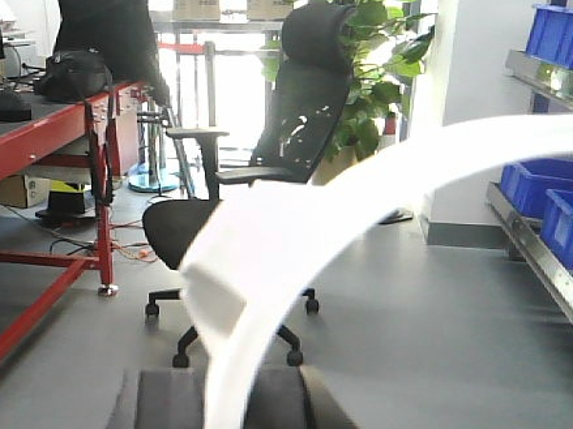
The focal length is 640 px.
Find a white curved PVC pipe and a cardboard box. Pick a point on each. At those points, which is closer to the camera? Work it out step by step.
White curved PVC pipe: at (247, 267), depth ≈ 9.5 cm
Cardboard box: at (195, 1), depth ≈ 320.7 cm
Depths: 9.5 < 320.7
Answer: white curved PVC pipe
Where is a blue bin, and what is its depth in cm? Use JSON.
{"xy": [527, 180], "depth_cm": 222.5}
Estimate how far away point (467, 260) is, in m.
2.74
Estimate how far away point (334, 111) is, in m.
1.92
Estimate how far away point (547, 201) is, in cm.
207.5
